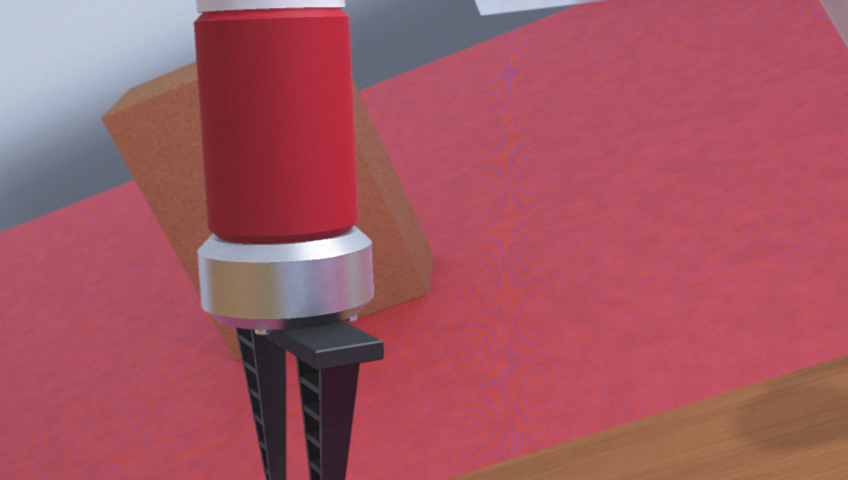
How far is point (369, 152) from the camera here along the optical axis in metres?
2.96

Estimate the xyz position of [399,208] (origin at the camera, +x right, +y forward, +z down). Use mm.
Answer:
(-64, 3061, -82)

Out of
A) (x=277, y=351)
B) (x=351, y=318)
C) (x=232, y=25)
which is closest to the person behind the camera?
(x=232, y=25)

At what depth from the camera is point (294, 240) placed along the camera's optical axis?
0.37m

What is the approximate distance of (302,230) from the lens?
0.36m

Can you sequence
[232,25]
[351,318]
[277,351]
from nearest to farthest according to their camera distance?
[232,25], [351,318], [277,351]

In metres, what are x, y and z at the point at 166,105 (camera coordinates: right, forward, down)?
(-0.629, 2.875, -0.329)

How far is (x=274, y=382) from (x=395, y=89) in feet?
15.33

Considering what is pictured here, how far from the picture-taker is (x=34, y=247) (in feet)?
16.94

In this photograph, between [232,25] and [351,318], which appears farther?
[351,318]

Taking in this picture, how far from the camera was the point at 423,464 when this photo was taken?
2343 mm

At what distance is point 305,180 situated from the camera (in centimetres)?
36.3

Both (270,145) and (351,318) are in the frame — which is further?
(351,318)

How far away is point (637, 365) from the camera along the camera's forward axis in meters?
2.35

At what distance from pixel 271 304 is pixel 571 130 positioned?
339.4cm

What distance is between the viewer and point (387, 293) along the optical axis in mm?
3051

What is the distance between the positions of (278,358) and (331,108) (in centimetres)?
10.0

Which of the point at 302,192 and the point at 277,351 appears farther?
the point at 277,351

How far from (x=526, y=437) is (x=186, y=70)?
135.1cm

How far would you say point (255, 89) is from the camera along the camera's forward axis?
35.7 cm

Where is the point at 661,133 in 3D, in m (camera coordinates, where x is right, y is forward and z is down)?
(0.681, 3.373, -0.305)

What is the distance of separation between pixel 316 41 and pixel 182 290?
359.0 centimetres

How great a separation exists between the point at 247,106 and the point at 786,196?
2527mm
